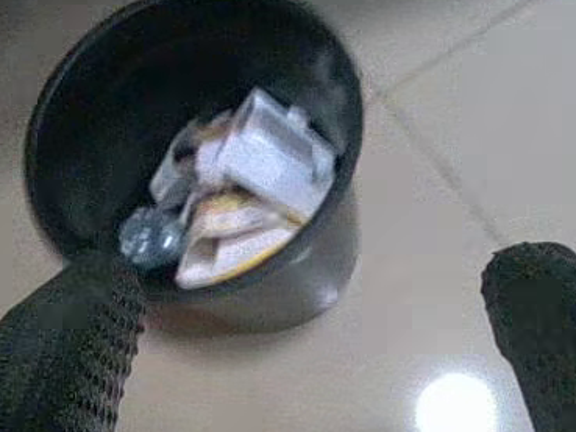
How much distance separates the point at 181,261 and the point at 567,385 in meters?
0.439

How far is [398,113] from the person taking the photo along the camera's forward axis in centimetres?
71.6

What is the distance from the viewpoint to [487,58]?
0.722 meters

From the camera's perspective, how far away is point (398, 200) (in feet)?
2.228

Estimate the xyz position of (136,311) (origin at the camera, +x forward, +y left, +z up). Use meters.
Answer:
(0.098, 0.024, -0.015)

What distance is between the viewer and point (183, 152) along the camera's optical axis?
58.0cm

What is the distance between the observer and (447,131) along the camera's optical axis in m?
0.698

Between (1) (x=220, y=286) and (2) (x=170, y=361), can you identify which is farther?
(2) (x=170, y=361)

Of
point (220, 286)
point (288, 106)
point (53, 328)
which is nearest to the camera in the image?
point (53, 328)

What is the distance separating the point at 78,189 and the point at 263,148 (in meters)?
0.158

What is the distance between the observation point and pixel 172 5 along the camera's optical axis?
503 mm

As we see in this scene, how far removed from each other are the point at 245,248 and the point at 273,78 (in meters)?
0.172

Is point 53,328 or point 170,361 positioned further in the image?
point 170,361

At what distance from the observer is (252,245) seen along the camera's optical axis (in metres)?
0.492

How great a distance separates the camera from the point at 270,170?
1.610ft

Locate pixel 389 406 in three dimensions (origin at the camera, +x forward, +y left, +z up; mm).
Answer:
(607, -96, -181)

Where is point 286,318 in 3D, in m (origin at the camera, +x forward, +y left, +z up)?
(0.594, 0.002, -0.096)

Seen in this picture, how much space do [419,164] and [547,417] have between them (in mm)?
618

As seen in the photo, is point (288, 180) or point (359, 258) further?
point (359, 258)

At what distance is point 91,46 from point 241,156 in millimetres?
147

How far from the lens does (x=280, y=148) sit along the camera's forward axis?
50.0 cm

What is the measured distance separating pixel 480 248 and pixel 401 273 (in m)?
0.082

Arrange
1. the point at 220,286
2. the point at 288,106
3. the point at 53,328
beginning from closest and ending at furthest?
the point at 53,328, the point at 220,286, the point at 288,106
